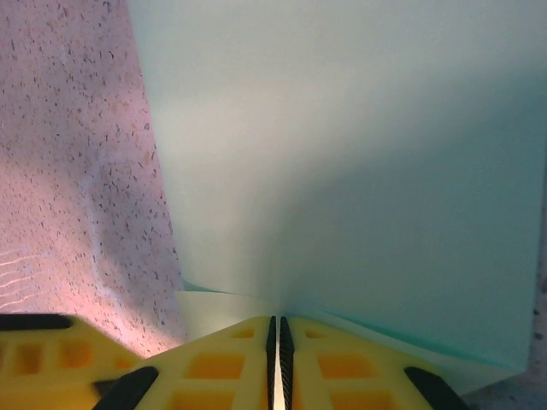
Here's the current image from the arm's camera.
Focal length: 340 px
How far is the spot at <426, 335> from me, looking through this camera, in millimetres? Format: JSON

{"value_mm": 69}

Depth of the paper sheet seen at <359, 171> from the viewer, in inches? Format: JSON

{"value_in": 2.8}

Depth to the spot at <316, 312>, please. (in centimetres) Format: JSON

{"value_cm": 8.7}

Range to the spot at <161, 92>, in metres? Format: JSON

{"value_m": 0.107}

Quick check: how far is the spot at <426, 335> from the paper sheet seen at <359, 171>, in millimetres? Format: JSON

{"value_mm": 37}

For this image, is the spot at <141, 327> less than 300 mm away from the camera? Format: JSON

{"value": true}

